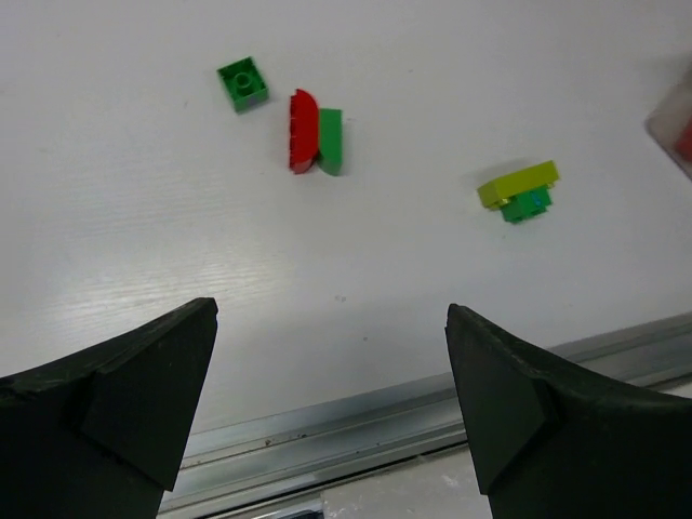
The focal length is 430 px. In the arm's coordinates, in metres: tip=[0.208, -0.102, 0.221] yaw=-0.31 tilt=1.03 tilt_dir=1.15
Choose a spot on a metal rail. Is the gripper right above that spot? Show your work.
Metal rail: pixel (357, 427)
Going straight down, the gripper lands at: (292, 316)
Offset right in the picture ≈ 0.057 m
Offset up in the picture ≈ -0.094 m
Picture right, in the arm's axes = (cos(yaw), sin(yaw)) = (cos(-0.31), sin(-0.31)) = (0.952, -0.305)
Picture up, in the arm's axes = (-sin(yaw), cos(yaw)) = (0.305, 0.952)
Move = offset right * picture right + offset up * picture up = 0.057 * (0.952, -0.305) + (-0.094) * (0.305, 0.952) = (0.026, -0.107) m
Target = tip + move = (0.208, -0.102) + (0.026, -0.107) = (0.234, -0.209) m
Length of the move = sqrt(0.026^2 + (-0.107)^2) = 0.110 m
Lined up (within 0.02 m)? 0.110 >= 0.02, so no
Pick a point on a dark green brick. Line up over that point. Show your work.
Dark green brick: pixel (243, 83)
Going straight down, the gripper lands at: (292, 316)
Offset right in the picture ≈ -0.047 m
Offset up in the picture ≈ 0.194 m
Picture right, in the arm's axes = (cos(yaw), sin(yaw)) = (cos(-0.31), sin(-0.31)) = (0.952, -0.305)
Picture up, in the arm's axes = (-sin(yaw), cos(yaw)) = (0.305, 0.952)
Move = offset right * picture right + offset up * picture up = -0.047 * (0.952, -0.305) + 0.194 * (0.305, 0.952) = (0.014, 0.199) m
Target = tip + move = (0.208, -0.102) + (0.014, 0.199) = (0.222, 0.097) m
Length of the move = sqrt(0.014^2 + 0.199^2) = 0.199 m
Lined up already (within 0.02 m)? 0.199 >= 0.02, so no
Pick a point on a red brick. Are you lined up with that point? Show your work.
Red brick: pixel (302, 130)
Going straight down, the gripper lands at: (292, 316)
Offset right in the picture ≈ 0.001 m
Offset up in the picture ≈ 0.147 m
Picture right, in the arm's axes = (cos(yaw), sin(yaw)) = (cos(-0.31), sin(-0.31)) = (0.952, -0.305)
Picture up, in the arm's axes = (-sin(yaw), cos(yaw)) = (0.305, 0.952)
Move = offset right * picture right + offset up * picture up = 0.001 * (0.952, -0.305) + 0.147 * (0.305, 0.952) = (0.046, 0.140) m
Target = tip + move = (0.208, -0.102) + (0.046, 0.140) = (0.254, 0.038) m
Length of the move = sqrt(0.046^2 + 0.140^2) = 0.147 m
Lined up (within 0.02 m)? 0.147 >= 0.02, so no
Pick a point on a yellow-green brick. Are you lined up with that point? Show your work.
Yellow-green brick: pixel (519, 184)
Going straight down, the gripper lands at: (292, 316)
Offset right in the picture ≈ 0.191 m
Offset up in the picture ≈ 0.116 m
Picture right, in the arm's axes = (cos(yaw), sin(yaw)) = (cos(-0.31), sin(-0.31)) = (0.952, -0.305)
Picture up, in the arm's axes = (-sin(yaw), cos(yaw)) = (0.305, 0.952)
Move = offset right * picture right + offset up * picture up = 0.191 * (0.952, -0.305) + 0.116 * (0.305, 0.952) = (0.217, 0.052) m
Target = tip + move = (0.208, -0.102) + (0.217, 0.052) = (0.425, -0.050) m
Length of the move = sqrt(0.217^2 + 0.052^2) = 0.223 m
Lined up (within 0.02 m)? 0.223 >= 0.02, so no
